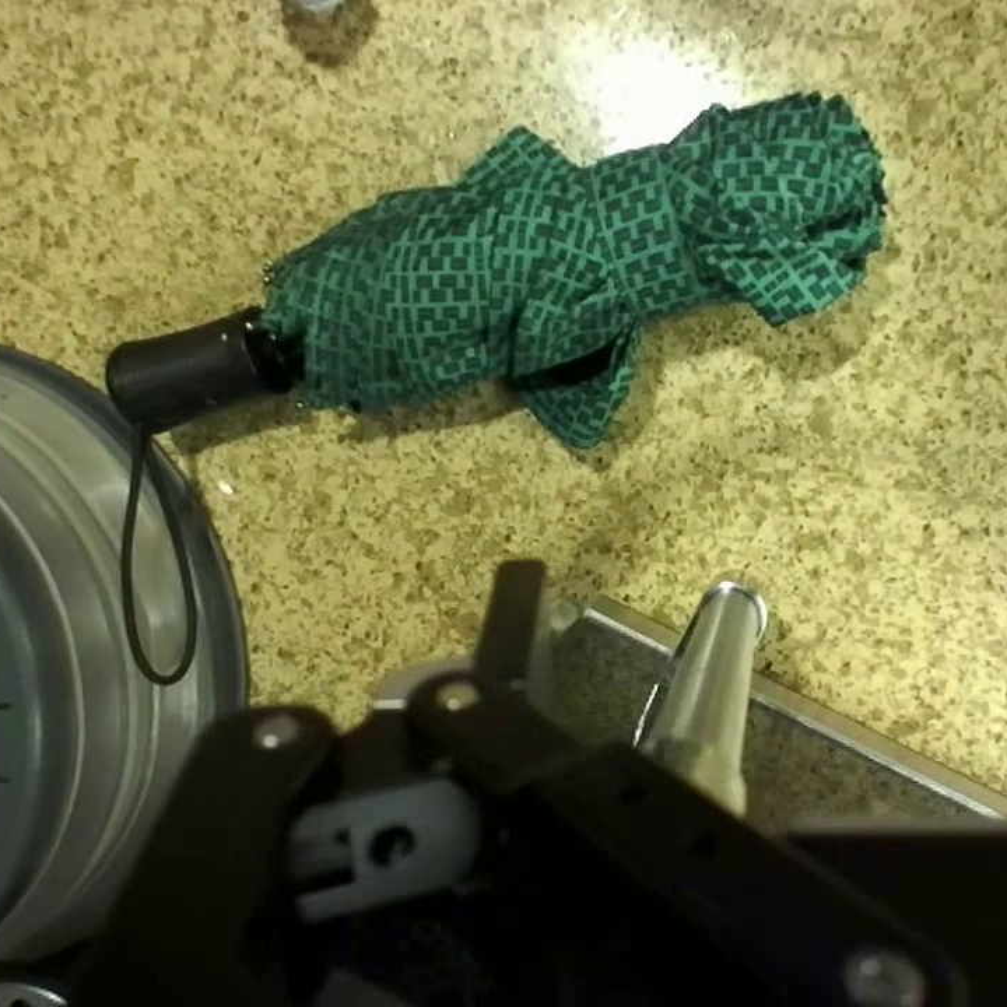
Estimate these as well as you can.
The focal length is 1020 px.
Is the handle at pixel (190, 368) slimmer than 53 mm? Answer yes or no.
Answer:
Yes
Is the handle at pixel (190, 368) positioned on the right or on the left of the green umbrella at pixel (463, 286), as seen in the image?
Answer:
Left
